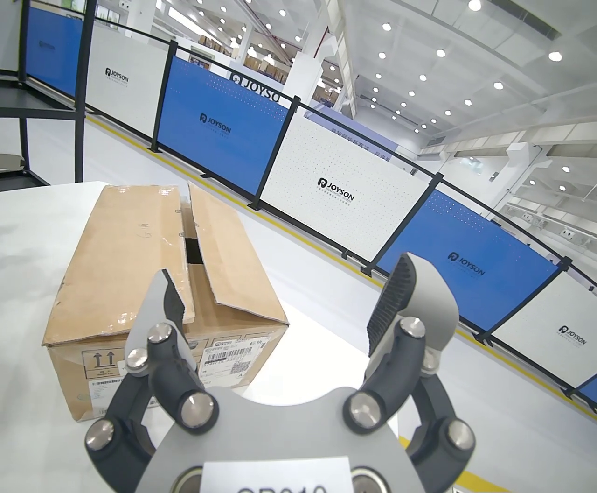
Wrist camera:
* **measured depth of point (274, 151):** 234.9 centimetres
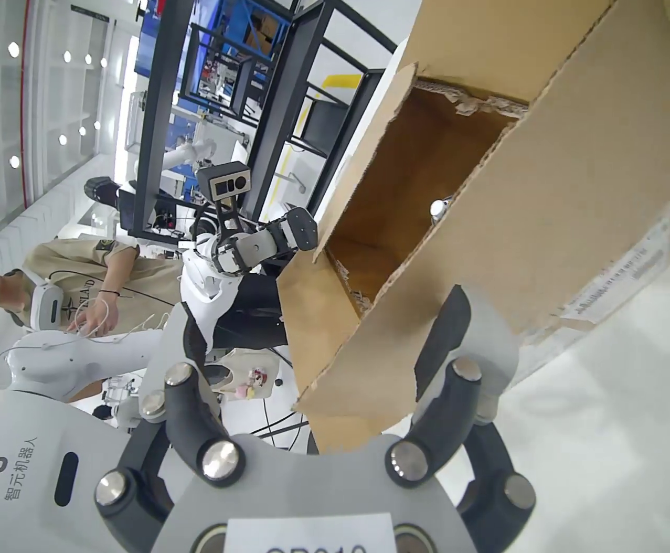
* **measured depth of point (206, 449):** 5.9 centimetres
